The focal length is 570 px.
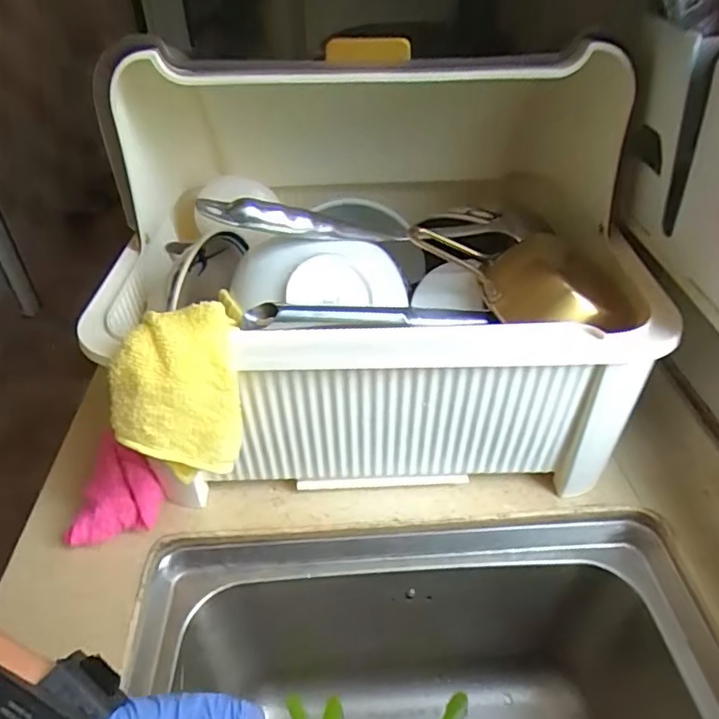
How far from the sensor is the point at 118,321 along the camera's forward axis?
0.429 m

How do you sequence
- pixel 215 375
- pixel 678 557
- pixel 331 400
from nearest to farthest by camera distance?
1. pixel 215 375
2. pixel 331 400
3. pixel 678 557

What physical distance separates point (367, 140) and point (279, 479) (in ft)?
1.000

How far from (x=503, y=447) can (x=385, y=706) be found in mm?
315

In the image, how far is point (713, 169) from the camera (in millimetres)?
359

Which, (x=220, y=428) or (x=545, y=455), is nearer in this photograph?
(x=220, y=428)

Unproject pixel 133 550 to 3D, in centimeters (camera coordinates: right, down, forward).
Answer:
(-18.8, 15.9, 47.0)

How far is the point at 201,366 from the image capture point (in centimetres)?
36.0

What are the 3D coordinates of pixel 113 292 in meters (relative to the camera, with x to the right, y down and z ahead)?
(-0.191, -0.052, 0.439)

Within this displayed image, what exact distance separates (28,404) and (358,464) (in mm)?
1852

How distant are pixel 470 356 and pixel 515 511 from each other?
179 millimetres

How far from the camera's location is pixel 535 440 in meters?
0.450

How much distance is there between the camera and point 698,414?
1.626 feet

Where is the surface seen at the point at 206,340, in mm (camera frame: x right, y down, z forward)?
(-99, -12, 364)

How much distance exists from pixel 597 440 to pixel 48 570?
0.450m

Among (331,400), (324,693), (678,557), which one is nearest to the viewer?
(331,400)

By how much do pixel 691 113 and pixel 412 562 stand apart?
39.1cm

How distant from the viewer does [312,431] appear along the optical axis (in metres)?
0.435

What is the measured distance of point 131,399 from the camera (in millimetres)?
361

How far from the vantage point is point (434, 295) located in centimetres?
48.2

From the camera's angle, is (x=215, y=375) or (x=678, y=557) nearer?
(x=215, y=375)

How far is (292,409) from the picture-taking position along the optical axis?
0.414 m

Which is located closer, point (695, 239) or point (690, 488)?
point (695, 239)
